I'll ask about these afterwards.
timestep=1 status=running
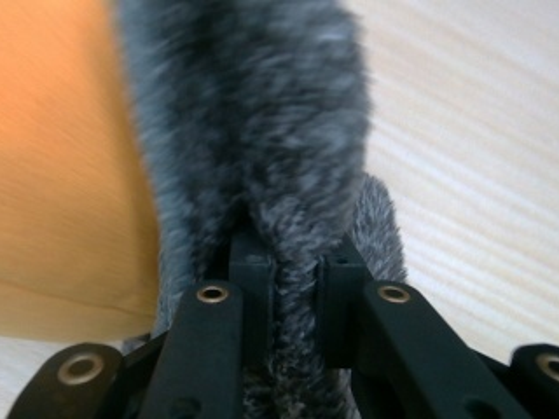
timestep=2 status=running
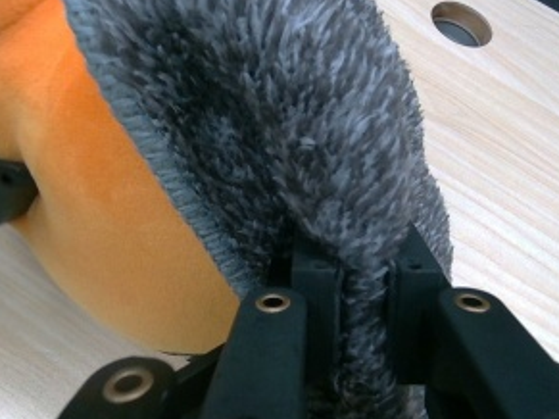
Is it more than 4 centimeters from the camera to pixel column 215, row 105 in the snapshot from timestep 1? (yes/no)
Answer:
yes
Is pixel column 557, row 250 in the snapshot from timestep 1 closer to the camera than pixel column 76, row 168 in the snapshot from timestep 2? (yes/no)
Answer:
no
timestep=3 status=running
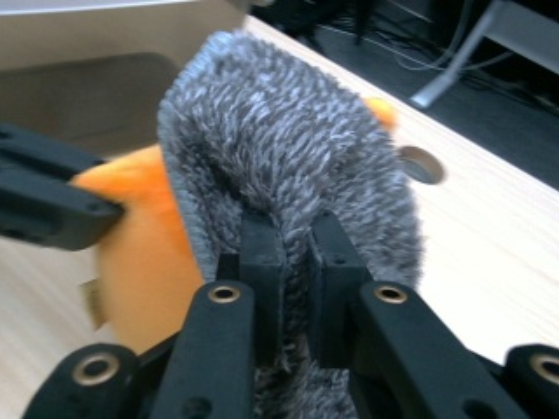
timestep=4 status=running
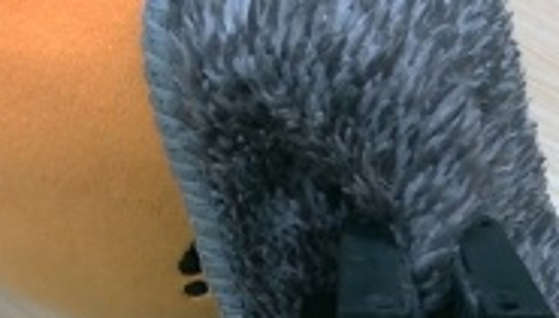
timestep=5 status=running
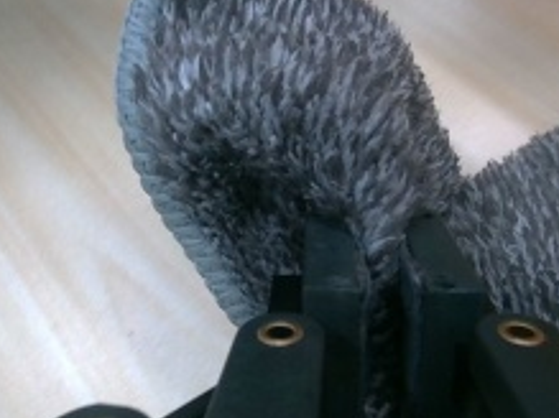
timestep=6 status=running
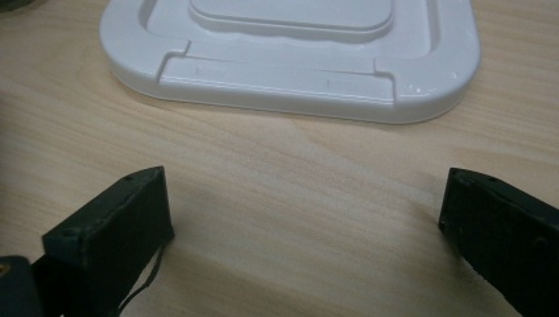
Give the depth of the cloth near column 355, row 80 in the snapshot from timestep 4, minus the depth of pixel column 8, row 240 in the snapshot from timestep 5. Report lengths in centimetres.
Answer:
-9.4 centimeters
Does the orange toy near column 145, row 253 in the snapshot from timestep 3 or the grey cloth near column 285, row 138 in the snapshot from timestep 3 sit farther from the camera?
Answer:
the orange toy
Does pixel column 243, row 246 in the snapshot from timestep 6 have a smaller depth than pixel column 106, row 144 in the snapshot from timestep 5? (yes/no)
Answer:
yes
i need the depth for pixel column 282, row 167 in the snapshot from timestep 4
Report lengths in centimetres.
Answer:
8.8 centimeters
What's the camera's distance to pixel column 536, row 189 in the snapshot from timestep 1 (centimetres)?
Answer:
22.1 centimeters
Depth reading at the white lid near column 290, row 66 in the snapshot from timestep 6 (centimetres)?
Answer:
11.7 centimeters
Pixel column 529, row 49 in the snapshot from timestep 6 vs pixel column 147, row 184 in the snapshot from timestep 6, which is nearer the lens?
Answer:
pixel column 147, row 184 in the snapshot from timestep 6
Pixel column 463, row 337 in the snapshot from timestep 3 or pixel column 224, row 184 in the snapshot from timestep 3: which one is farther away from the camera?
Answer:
pixel column 463, row 337 in the snapshot from timestep 3
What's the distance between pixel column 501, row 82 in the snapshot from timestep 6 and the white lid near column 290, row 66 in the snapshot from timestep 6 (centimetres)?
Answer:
9.5 centimeters
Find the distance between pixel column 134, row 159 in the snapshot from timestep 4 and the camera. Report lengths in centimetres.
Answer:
13.3 centimeters
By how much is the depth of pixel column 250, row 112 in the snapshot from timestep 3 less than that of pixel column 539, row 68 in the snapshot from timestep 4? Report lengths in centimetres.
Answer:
19.5 centimeters
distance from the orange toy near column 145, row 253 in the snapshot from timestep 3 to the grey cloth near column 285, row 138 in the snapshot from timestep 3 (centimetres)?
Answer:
5.8 centimeters
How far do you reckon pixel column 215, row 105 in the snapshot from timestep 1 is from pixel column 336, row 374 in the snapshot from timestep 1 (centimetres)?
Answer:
6.4 centimeters
